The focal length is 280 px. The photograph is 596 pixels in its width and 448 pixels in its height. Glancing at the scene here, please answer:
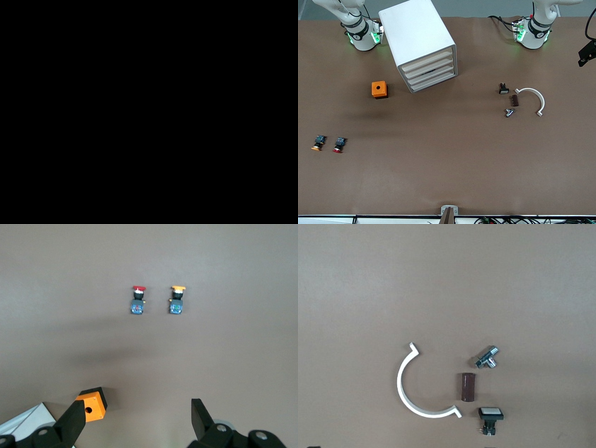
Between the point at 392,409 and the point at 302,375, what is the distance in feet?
0.730

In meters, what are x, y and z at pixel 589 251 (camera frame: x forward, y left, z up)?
(0.629, -0.300, 0.176)

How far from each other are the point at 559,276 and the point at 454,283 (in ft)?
0.747

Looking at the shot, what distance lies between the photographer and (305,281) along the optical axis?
584 mm

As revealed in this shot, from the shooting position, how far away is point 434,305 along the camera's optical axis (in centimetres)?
61.1

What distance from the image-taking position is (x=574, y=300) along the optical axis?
63.5 cm

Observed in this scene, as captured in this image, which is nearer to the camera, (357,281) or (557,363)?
(357,281)

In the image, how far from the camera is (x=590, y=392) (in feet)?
2.145

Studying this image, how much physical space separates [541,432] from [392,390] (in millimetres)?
365

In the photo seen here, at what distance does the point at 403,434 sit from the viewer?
62.6 cm

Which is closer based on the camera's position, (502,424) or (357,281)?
(357,281)

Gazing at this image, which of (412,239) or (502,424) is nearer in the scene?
(412,239)

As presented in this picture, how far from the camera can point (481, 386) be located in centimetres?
63.2

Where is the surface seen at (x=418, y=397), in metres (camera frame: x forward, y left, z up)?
(0.623, 0.066, -0.142)

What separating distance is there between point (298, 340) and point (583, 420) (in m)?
0.683

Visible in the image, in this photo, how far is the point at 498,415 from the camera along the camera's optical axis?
1.997 ft

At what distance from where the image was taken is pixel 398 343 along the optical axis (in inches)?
24.03

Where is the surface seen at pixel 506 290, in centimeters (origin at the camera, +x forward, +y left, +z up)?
(62.1, -12.7, 9.8)

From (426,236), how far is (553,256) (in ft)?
0.902

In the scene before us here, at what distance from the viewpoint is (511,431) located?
0.646 meters

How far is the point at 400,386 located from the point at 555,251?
0.442m
